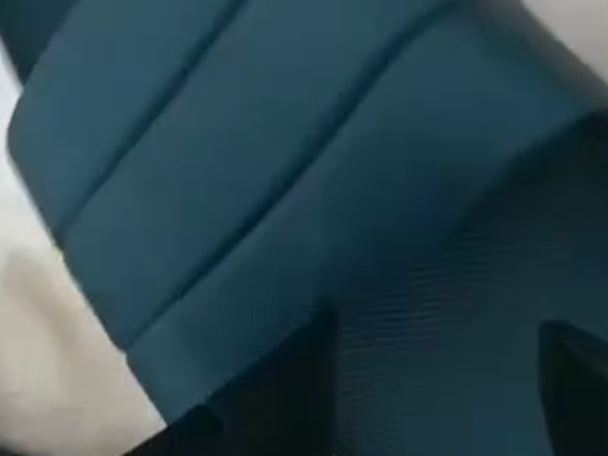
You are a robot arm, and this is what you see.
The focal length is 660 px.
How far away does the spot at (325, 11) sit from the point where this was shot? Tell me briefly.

Maybe 9.6 cm.

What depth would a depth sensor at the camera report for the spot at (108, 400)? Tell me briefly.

The depth is 19.3 cm.

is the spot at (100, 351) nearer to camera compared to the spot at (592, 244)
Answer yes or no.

no

